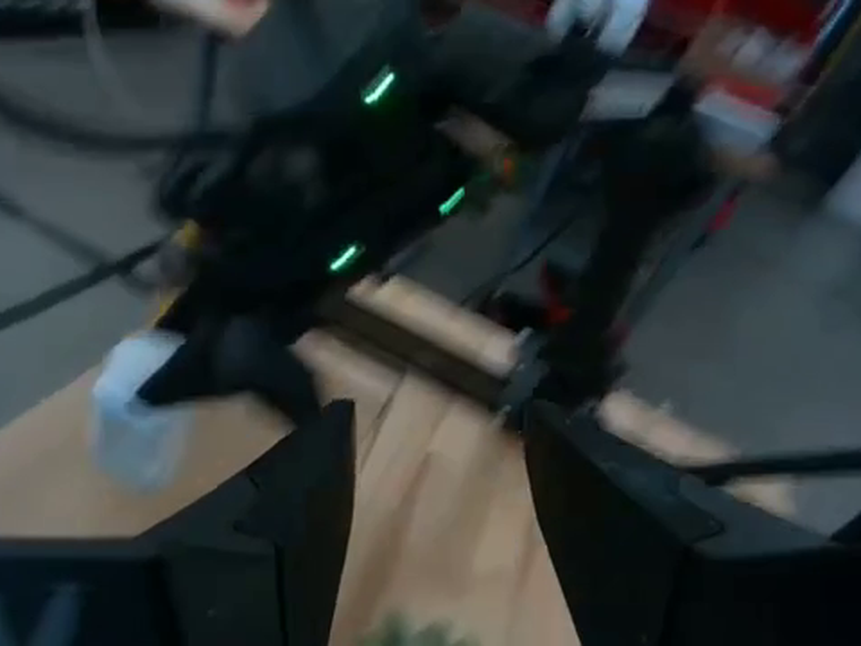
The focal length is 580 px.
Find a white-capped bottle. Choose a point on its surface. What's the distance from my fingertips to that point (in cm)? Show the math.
Where the fingertips would meet: pixel (446, 430), depth: about 11.0 cm
White-capped bottle: pixel (140, 431), depth: about 31.3 cm
Forward = object depth - fingertip depth = 31.3 - 11.0 = 20.3 cm
Right of the fingertips: about -14.6 cm
Down from the fingertips: about 3.7 cm
Distance = sqrt(forward^2 + right^2 + down^2) = sqrt(20.3^2 + (-14.6)^2 + 3.7^2) = 25.3 cm
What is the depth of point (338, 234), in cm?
27.6
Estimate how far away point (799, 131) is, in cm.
554.6
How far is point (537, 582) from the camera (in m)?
0.578
